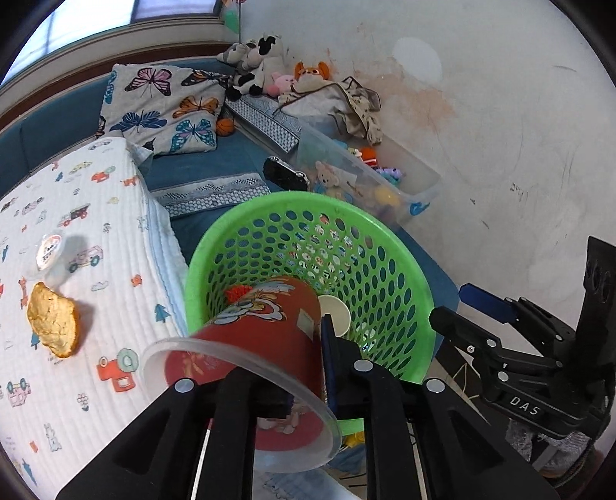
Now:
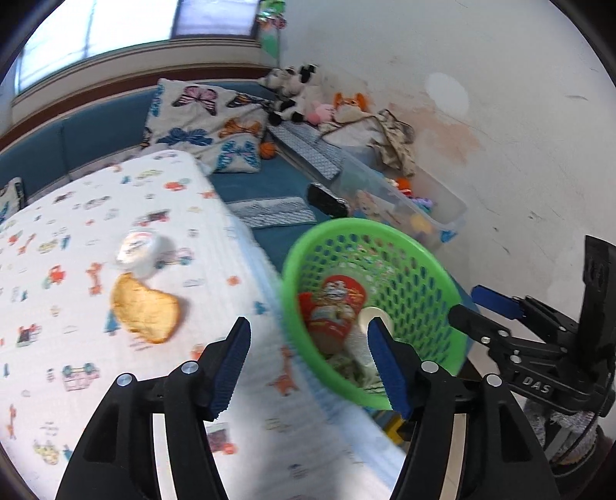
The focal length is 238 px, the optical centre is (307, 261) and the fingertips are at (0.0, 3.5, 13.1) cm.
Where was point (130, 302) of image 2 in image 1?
[45, 312]
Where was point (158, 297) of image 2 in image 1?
[67, 306]
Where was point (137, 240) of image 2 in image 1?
[51, 244]
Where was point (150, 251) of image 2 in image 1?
[58, 255]
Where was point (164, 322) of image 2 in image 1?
[71, 333]
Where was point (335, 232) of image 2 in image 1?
[266, 210]
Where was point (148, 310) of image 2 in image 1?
[60, 320]
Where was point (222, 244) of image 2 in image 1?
[132, 237]
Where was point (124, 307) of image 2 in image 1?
[41, 319]
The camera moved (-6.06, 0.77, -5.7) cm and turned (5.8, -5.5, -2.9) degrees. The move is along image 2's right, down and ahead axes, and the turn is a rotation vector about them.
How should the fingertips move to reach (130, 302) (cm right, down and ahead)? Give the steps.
In image 1: (45, 312)
Lens distortion: too large to triangulate
Depth ~ 18.6 cm
Right of the camera ~ -17.7 cm
Down from the camera ~ 4.0 cm
Offset = (right, down, depth) - fingertips = (-17.7, 4.0, 18.6) - (0.0, 3.5, 13.1) = (-17.7, 0.5, 5.5) cm
Between the fingers? no
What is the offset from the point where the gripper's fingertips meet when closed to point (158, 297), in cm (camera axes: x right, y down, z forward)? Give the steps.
In image 1: (67, 306)
Lens distortion: too large to triangulate
Depth ~ 20.1 cm
Right of the camera ~ -14.9 cm
Down from the camera ~ 3.6 cm
Offset = (right, down, depth) - fingertips = (-14.9, 3.6, 20.1) - (0.0, 3.5, 13.1) = (-14.9, 0.1, 7.0) cm
Between the fingers? no
